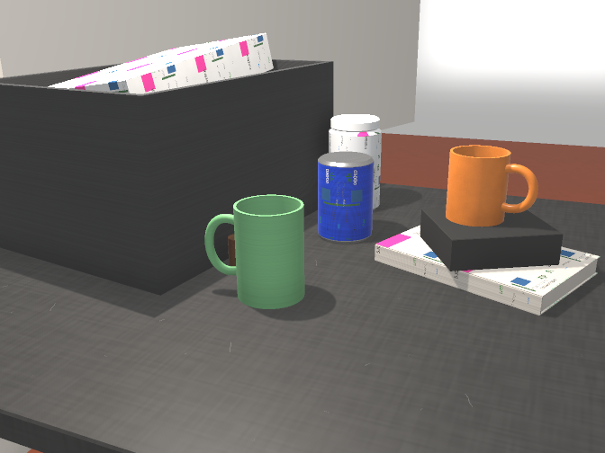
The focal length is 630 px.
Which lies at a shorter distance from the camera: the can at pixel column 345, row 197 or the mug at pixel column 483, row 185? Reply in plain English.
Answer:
The nearer one is the mug.
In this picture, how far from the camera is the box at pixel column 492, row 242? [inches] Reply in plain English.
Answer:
Looks like 27.3 inches.
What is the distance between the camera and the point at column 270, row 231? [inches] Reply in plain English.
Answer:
Somewhere near 25.0 inches.
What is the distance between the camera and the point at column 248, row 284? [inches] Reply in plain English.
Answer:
26.1 inches, roughly.
